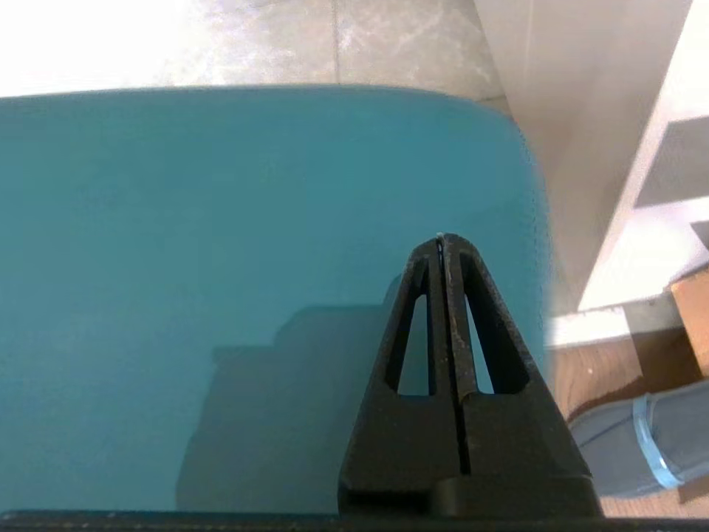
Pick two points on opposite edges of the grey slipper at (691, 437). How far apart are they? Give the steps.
True size ~ 9.9 cm
Opposite edges: (679, 388), (701, 476)
Size in pixels = sqrt((701 - 679)**2 + (476 - 388)**2) = 91 px
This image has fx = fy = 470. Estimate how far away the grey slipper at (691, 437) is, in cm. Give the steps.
Depth = focal length * true size / size in pixels = 470 * 9.9 / 91 = 51.1 cm
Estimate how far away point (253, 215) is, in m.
0.20
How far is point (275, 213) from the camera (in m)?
0.20
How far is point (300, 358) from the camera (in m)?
0.17
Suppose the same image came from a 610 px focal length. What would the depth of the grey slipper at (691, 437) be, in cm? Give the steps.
Depth = focal length * true size / size in pixels = 610 * 9.9 / 91 = 66.4 cm
